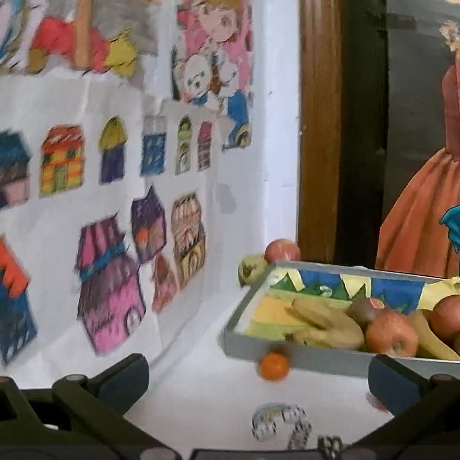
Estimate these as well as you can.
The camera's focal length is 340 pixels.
Taking min over x of the image's centre point and the grey tray at 333,361, which would be picked, the centre or the object? the centre
To find the grey tray at 333,361 in a copy of this photo flipped top-to-bottom, should you look on the right or left? right
